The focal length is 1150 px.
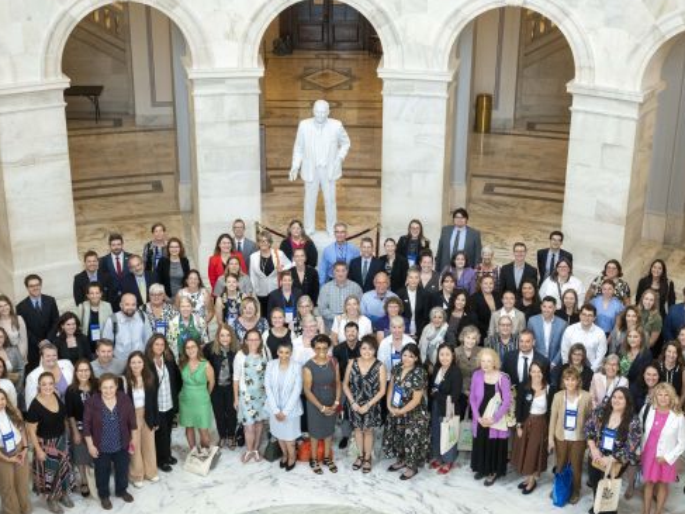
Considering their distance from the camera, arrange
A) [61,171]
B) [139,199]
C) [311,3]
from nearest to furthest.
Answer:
[61,171] < [139,199] < [311,3]

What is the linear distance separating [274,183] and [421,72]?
5136 mm

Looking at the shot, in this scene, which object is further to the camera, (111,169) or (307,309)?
(111,169)

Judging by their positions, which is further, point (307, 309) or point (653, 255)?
point (653, 255)

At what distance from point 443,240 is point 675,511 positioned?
13.8ft

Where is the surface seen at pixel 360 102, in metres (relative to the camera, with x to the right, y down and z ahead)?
(0.39, -3.29, 24.50)

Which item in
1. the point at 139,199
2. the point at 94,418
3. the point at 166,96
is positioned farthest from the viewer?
the point at 166,96

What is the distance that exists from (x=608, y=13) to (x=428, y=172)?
318 centimetres

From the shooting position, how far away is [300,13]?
29.3m

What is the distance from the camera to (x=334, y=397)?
10808 mm

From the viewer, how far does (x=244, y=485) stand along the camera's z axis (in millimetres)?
11092

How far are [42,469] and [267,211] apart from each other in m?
8.23

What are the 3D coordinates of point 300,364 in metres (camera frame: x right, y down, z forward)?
(-0.39, 1.00, 10.81)

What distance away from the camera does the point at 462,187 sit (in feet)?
58.3

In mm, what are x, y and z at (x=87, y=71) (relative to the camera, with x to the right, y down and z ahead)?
(-5075, -3705, 23178)

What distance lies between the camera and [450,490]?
36.2 ft

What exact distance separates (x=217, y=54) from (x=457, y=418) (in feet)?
20.5

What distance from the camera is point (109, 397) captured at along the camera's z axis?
9.97 m

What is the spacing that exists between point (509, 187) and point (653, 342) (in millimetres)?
8447

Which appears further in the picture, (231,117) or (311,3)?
(311,3)

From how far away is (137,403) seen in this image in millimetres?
10377

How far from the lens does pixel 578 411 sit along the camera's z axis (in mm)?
10184

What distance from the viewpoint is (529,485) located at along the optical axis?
35.9 feet
